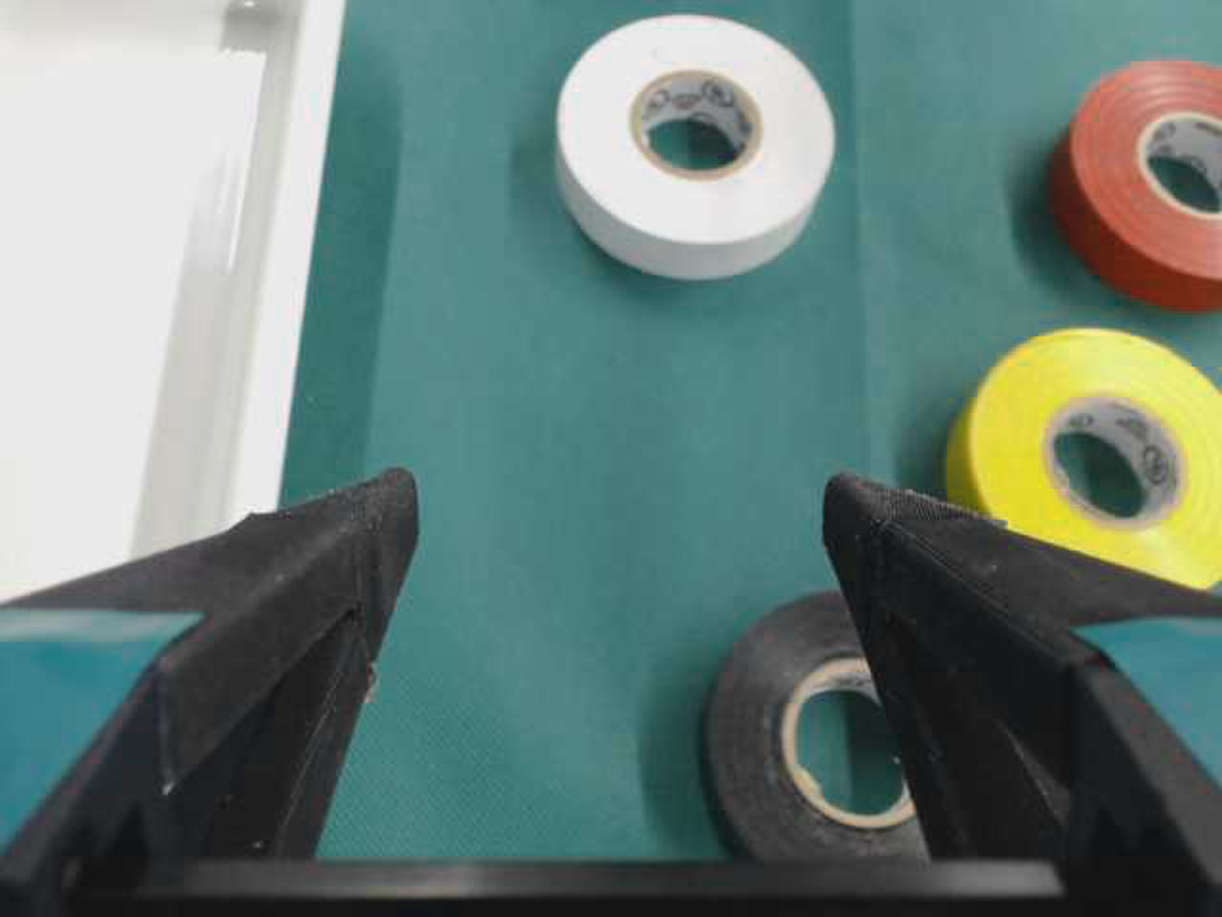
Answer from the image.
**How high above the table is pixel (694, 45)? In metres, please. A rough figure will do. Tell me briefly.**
It's 0.02 m up.

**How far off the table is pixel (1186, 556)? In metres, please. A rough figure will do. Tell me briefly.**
It's 0.02 m up.

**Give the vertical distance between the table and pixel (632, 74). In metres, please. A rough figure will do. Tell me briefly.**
Its height is 0.02 m.

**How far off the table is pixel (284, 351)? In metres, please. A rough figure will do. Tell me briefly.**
Its height is 0.04 m.

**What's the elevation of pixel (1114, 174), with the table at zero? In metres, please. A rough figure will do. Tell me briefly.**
Its height is 0.02 m.

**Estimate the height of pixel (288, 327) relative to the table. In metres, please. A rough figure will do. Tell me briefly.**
It's 0.04 m up.

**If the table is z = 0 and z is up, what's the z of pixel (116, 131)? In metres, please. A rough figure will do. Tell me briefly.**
It's 0.00 m up.

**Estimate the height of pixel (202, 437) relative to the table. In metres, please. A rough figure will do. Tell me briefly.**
It's 0.00 m up.

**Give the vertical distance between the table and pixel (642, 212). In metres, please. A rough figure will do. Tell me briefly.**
It's 0.02 m up.

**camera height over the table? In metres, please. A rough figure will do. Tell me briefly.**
It's 0.28 m up.

